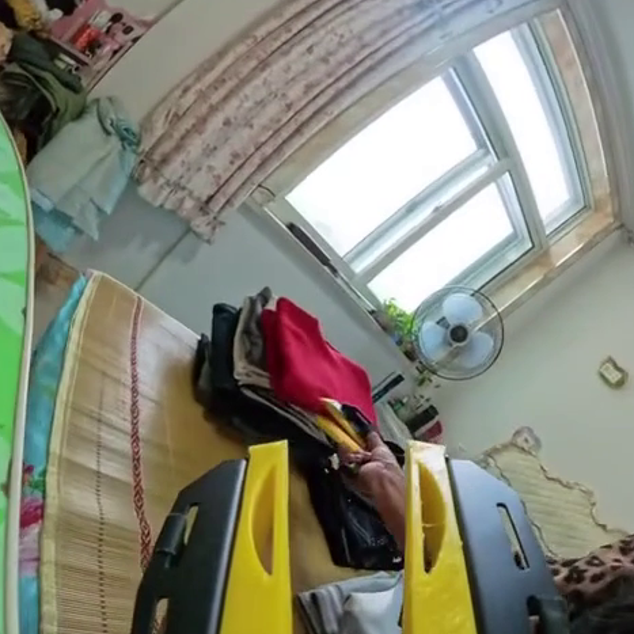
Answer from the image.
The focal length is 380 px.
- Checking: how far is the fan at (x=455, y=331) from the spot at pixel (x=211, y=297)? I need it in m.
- 1.47 m.
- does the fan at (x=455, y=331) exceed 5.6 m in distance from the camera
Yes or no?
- No.
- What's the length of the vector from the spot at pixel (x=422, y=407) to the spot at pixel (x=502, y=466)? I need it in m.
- 0.90 m.
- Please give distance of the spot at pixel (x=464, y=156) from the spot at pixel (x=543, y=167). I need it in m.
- 0.71 m.
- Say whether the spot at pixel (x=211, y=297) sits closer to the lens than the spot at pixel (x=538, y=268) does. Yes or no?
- Yes.
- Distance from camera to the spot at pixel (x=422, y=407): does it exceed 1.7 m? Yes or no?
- Yes.
